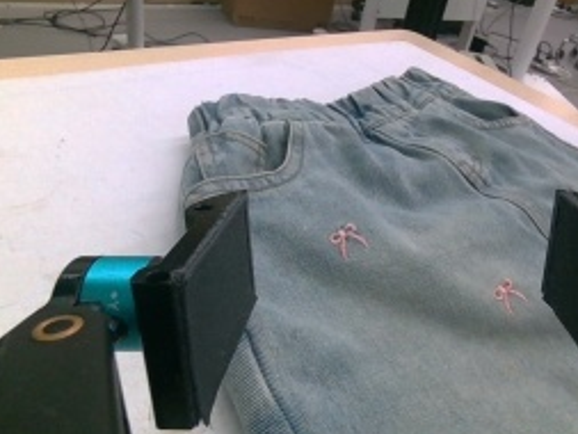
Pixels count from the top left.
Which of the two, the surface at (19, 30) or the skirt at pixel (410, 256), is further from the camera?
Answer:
the surface at (19, 30)
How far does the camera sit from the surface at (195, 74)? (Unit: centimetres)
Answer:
42.1cm
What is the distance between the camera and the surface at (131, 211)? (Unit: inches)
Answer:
10.6in
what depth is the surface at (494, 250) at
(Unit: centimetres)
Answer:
26.1cm
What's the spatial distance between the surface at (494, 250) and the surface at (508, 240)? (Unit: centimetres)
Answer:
1.5cm
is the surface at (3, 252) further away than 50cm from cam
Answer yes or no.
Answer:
no
